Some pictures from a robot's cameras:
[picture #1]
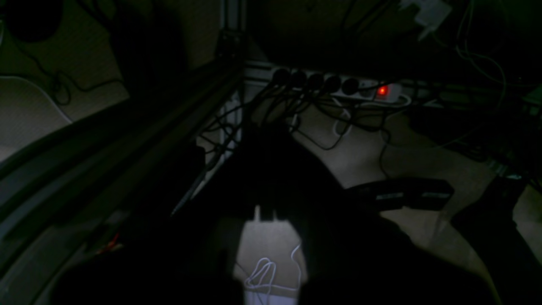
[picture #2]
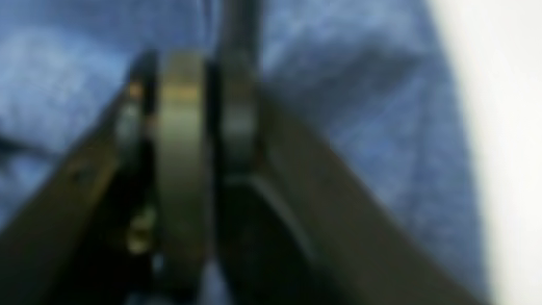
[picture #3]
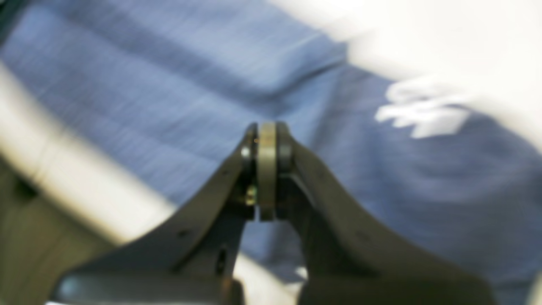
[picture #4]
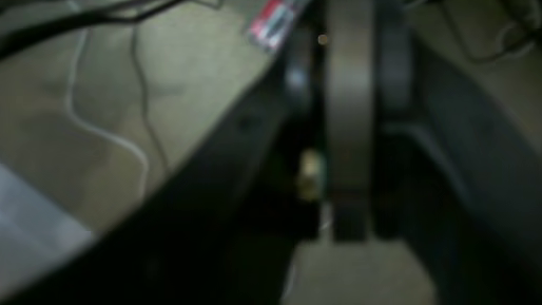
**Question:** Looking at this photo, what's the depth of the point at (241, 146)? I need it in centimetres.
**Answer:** about 8.0 cm

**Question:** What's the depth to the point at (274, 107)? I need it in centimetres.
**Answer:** about 8.7 cm

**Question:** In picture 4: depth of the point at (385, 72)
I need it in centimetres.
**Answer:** about 8.7 cm

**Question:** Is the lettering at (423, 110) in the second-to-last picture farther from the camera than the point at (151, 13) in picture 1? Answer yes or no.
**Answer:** no

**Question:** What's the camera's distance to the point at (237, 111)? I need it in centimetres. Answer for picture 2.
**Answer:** about 9.0 cm

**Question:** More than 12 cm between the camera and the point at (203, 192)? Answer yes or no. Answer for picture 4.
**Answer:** no

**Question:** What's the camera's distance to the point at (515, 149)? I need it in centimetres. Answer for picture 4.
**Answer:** about 7.2 cm

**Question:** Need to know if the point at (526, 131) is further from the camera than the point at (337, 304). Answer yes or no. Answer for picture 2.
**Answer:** yes

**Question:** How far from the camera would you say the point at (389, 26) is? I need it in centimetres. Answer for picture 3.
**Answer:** about 17.5 cm

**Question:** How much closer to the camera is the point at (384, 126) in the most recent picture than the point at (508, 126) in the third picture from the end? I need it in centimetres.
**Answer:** 6.2 cm

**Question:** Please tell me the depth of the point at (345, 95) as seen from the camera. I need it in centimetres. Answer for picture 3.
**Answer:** about 17.9 cm

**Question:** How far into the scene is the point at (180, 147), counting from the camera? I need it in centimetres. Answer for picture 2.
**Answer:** about 8.9 cm

